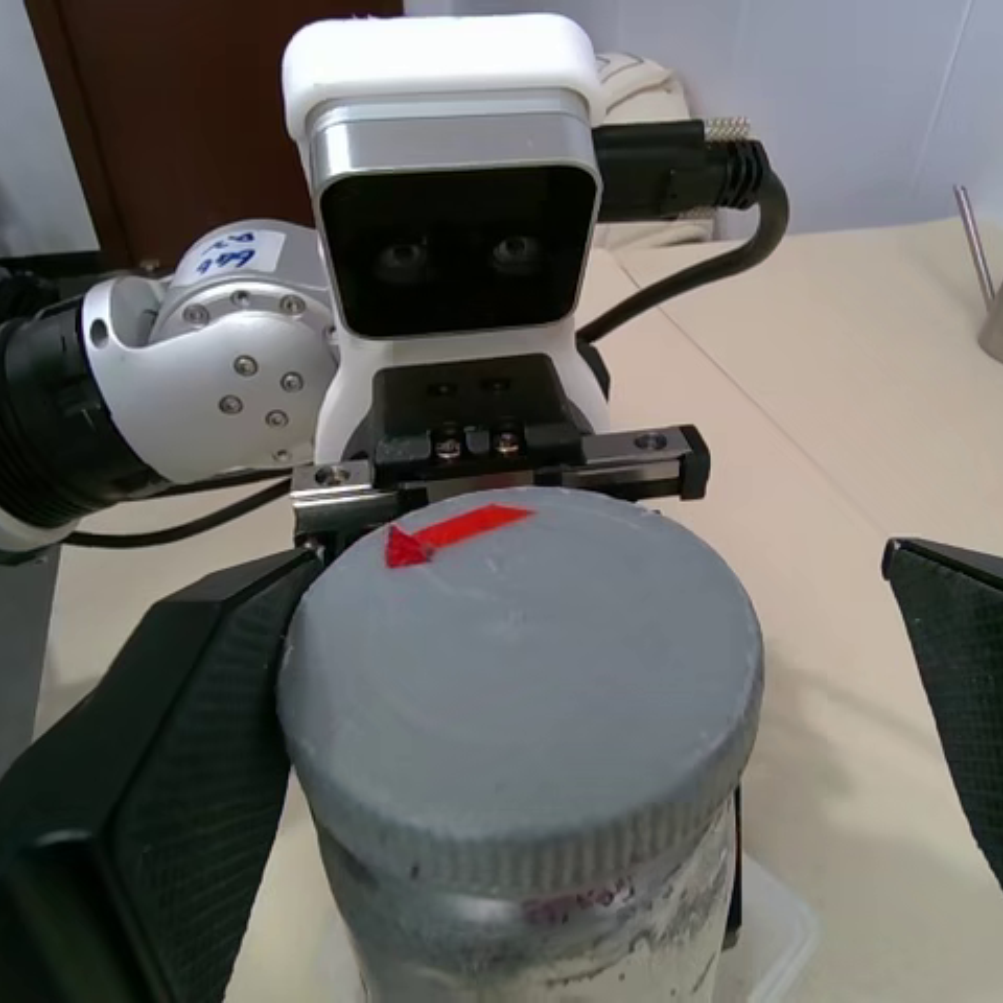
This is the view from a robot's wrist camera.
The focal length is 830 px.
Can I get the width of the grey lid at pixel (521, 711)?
Around 45 mm, I'd say.
